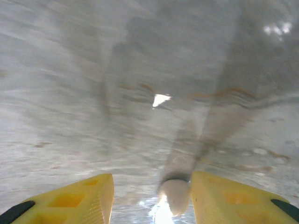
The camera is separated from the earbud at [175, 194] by 100 millimeters.
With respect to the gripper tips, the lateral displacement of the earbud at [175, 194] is 13 millimeters right.
